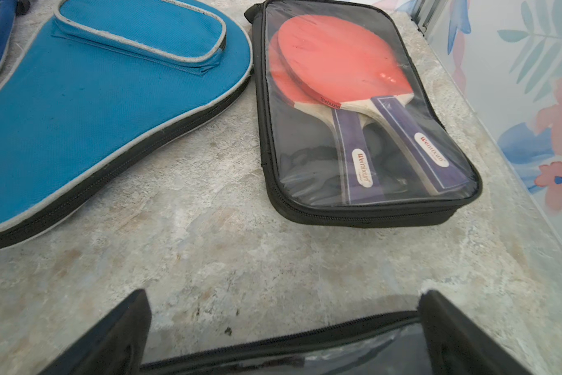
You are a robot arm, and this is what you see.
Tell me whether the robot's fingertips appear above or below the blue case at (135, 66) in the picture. below
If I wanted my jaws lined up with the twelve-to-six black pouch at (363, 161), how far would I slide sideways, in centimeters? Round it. 5 centimeters right
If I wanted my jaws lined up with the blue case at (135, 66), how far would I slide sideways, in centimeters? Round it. 14 centimeters left
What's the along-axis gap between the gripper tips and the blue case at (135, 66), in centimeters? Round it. about 19 centimeters
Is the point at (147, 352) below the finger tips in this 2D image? yes
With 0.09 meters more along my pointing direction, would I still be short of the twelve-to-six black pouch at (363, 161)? yes
